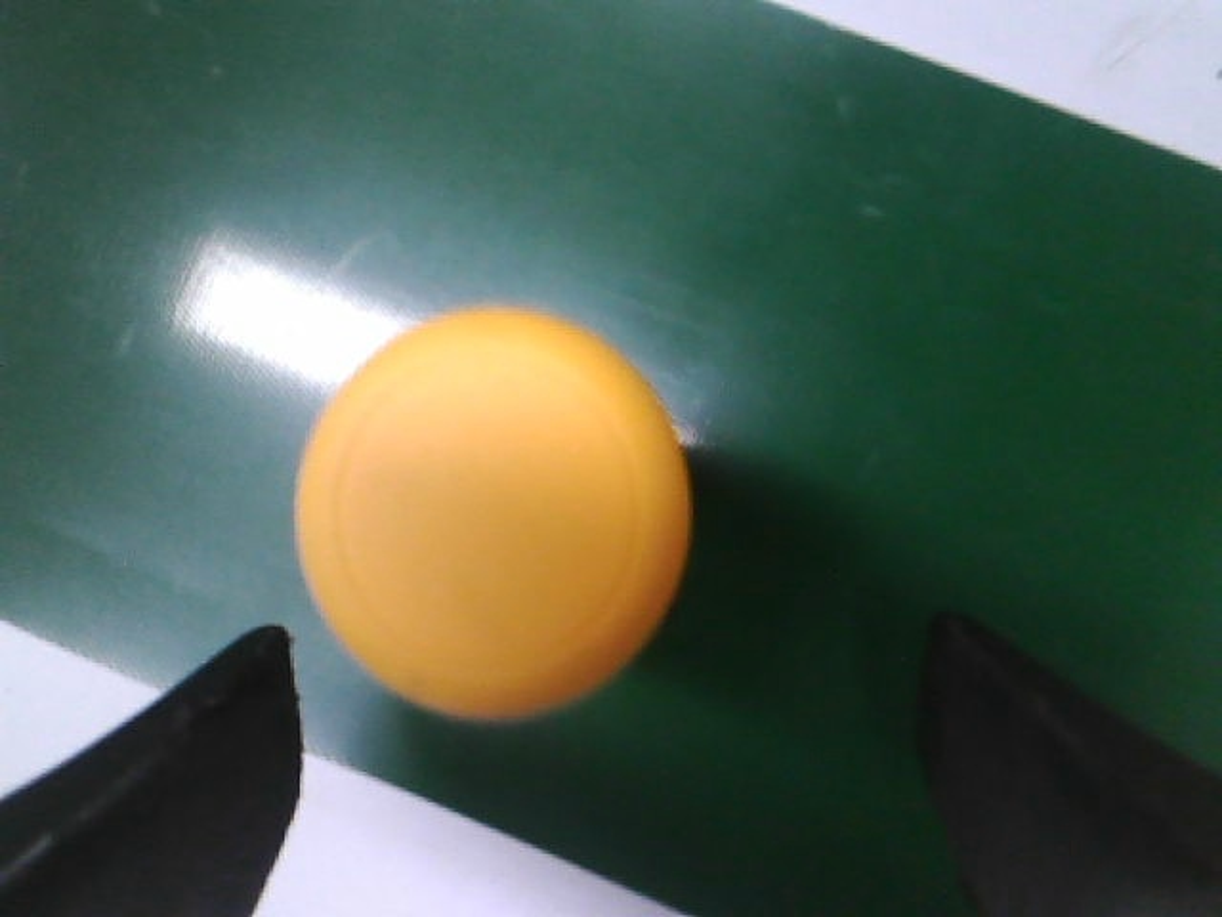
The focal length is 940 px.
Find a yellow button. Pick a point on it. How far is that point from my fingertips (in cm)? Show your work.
Where the fingertips would meet: pixel (629, 694), depth ≈ 11.7 cm
Yellow button: pixel (493, 497), depth ≈ 9.3 cm
Forward = object depth - fingertip depth = 9.3 - 11.7 = -2.4 cm
Right of the fingertips ≈ -1.4 cm
Down from the fingertips ≈ -2.6 cm
Distance = sqrt(forward^2 + right^2 + down^2) = sqrt((-2.4)^2 + (-1.4)^2 + (-2.6)^2) = 3.8 cm
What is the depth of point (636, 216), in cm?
16.6
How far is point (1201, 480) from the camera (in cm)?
16.1
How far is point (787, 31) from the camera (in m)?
0.166
